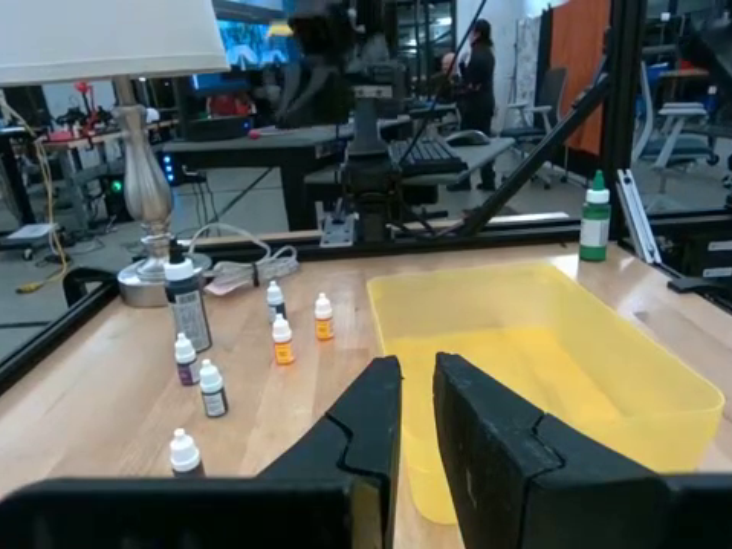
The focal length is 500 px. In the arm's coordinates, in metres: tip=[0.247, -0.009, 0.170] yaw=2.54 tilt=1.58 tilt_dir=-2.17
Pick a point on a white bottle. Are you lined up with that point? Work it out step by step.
White bottle: pixel (185, 456)
Spot straight below the gripper: below the image
Gap right in the image ≈ -0.140 m
Gap up in the image ≈ 0.169 m
Image right, in the arm's axes = (cos(yaw), sin(yaw)) = (cos(2.54), sin(2.54)) = (-0.824, 0.566)
Image up, in the arm's axes = (-sin(yaw), cos(yaw)) = (-0.566, -0.824)
Move = gap right · image right + gap up · image up = -0.140 · (-0.824, 0.566) + 0.169 · (-0.566, -0.824) = (0.020, -0.218) m
New position = tip + move = (0.247, -0.009) + (0.020, -0.218) = (0.267, -0.227) m
Distance to move = √(0.020² + (-0.218)²) = 0.219 m
Lined up (within 0.02 m)? 0.219 ≥ 0.02, so no
